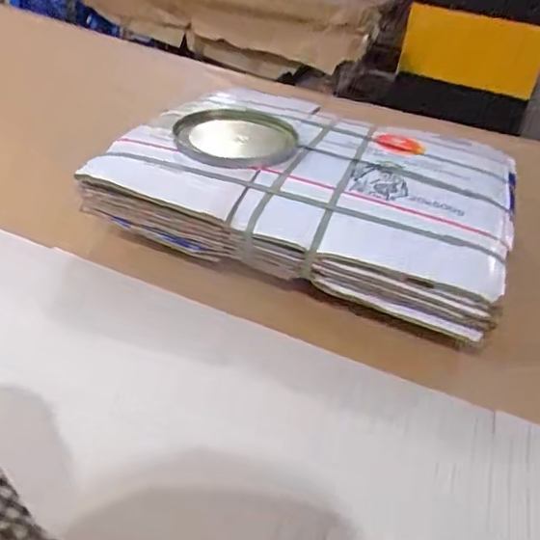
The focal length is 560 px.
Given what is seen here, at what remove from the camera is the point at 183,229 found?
0.666 metres

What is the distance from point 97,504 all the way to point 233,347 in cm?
21.4

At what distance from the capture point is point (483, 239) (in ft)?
2.108

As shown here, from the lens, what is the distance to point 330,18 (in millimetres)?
1877

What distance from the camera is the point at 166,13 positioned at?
191.7 cm

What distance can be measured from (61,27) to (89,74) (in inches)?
5.92

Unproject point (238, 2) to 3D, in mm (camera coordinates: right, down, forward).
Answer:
(-94, -803, 1666)

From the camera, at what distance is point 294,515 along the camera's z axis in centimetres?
40.7

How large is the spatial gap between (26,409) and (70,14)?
187.4cm

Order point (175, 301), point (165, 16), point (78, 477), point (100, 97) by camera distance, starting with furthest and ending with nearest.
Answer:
point (165, 16) > point (100, 97) > point (175, 301) > point (78, 477)

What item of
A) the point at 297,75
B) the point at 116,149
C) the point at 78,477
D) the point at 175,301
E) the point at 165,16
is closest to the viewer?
the point at 78,477

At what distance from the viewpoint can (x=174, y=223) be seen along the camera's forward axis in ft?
2.183

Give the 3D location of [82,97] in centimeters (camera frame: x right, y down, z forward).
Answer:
(-50.6, -46.5, 149.9)

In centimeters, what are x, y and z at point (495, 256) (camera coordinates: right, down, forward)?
(25.7, -1.5, 63.3)

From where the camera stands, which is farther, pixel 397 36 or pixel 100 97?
pixel 397 36

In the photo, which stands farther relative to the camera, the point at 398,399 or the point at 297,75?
the point at 297,75

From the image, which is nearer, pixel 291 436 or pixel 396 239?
pixel 291 436

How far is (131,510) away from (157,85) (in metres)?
1.204

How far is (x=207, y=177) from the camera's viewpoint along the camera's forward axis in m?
0.685

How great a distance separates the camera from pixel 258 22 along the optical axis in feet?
5.529

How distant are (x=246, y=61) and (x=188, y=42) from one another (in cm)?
25.0

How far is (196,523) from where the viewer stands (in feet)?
1.309

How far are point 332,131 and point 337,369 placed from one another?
1.388 ft
